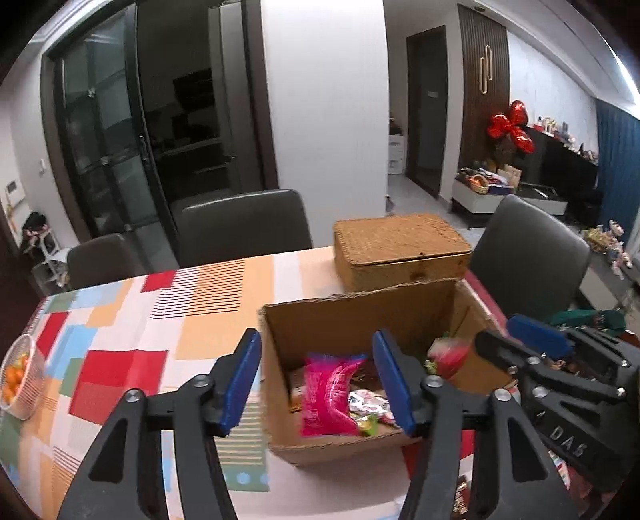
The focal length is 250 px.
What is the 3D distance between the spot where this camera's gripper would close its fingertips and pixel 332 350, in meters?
0.19

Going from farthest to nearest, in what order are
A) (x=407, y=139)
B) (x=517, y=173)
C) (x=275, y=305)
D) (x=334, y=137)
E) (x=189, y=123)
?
(x=407, y=139), (x=189, y=123), (x=517, y=173), (x=334, y=137), (x=275, y=305)

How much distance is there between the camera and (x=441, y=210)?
91.92 inches

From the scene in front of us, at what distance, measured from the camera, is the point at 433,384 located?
0.07 meters

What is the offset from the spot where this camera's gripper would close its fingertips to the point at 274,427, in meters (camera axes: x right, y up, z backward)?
(-0.034, -0.088, -0.035)

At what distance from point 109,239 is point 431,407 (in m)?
0.84

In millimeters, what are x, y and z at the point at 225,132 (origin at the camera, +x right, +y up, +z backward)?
(-538, 825, -1208)

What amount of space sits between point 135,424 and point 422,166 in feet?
11.91

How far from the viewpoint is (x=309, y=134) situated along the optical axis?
1.07m

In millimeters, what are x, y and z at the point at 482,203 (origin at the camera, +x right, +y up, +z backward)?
(1520, 633, -1823)

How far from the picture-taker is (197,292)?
1.614 feet

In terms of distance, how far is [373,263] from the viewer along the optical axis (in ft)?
1.27

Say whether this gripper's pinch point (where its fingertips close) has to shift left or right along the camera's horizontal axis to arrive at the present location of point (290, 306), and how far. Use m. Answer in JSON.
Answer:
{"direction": "left", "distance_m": 0.027}

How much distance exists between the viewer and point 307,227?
66.4 cm

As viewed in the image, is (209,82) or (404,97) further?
(404,97)

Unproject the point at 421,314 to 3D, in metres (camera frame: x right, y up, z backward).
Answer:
(0.133, -0.054, -0.289)

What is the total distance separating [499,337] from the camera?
11.0 centimetres

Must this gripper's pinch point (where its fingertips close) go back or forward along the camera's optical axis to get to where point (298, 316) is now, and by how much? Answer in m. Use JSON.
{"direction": "forward", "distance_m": 0.126}

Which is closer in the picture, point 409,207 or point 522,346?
point 522,346

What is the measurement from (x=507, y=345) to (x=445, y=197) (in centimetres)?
270.9

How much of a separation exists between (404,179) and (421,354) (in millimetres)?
3284

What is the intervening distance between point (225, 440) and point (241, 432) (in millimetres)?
27

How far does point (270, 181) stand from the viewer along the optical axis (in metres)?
1.20

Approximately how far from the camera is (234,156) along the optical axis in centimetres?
131.9

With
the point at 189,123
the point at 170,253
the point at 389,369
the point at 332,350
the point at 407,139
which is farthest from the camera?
the point at 407,139

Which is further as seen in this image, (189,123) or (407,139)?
(407,139)

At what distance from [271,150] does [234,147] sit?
1.187 ft
